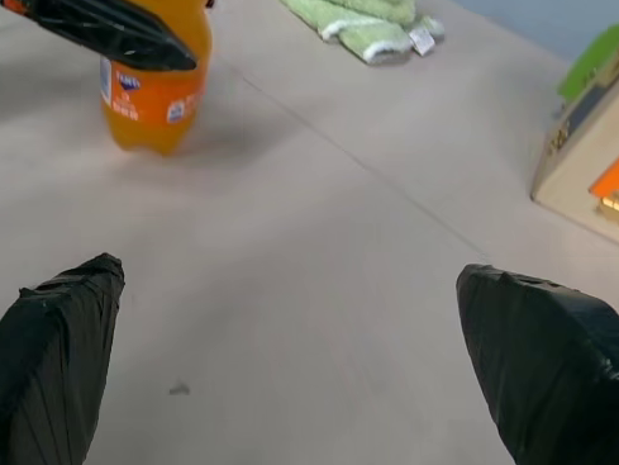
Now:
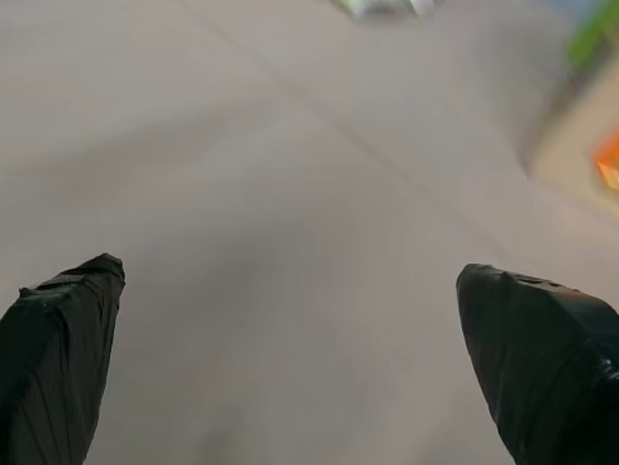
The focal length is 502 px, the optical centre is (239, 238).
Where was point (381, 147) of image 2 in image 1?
[402, 182]
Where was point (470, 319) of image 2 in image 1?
on the gripper
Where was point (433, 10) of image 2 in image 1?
[436, 54]
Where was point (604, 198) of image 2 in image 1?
[606, 223]
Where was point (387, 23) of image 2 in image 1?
[397, 69]
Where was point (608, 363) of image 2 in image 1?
on the gripper
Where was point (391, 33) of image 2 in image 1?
[401, 78]
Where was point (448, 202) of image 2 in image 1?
[466, 230]
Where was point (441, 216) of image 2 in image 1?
[460, 242]
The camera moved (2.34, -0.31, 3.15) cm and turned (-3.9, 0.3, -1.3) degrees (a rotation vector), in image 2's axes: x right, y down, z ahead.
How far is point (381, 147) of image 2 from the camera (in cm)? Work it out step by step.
In image 1: (402, 182)
Lens distortion: small
Corrected for the turn = (402, 182) rotated by (3.9, -0.3, 1.3) degrees = (402, 151)
Disparity in x = 402 - 381 = 21 px
Pixels from centre = 402 - 239 = 163 px
Depth = (focal length * move right - pixels from centre * move ahead) / disparity = (502 * 2.34 - 163 * 3.15) / 21 = (1174.68 - 513.45) / 21 = 661.23 / 21 = 31.5 cm
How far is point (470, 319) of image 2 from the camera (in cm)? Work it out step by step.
In image 1: it moves with the camera, so can't triangulate
Depth: about 9.9 cm
